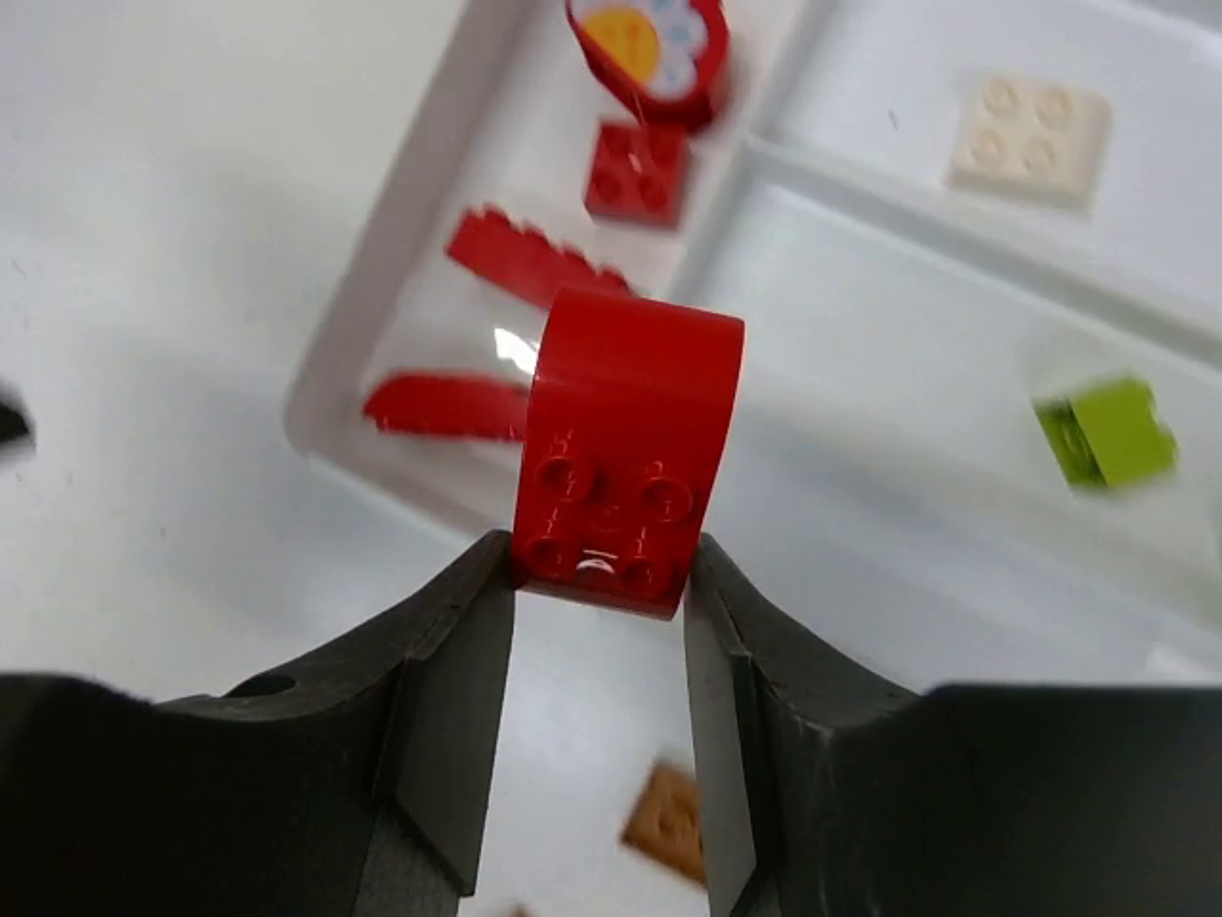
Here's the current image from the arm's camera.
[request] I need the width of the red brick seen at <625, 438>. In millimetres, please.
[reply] Around 32 mm, I'd say.
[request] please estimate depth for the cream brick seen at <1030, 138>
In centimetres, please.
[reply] The camera is 23.9 cm from the cream brick seen at <1030, 138>.
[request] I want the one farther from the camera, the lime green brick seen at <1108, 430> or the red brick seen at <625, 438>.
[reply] The lime green brick, by depth.
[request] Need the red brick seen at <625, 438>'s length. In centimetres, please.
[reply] 5.5 cm, roughly.
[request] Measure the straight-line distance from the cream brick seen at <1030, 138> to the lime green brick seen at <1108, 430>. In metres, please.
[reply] roughly 0.097 m
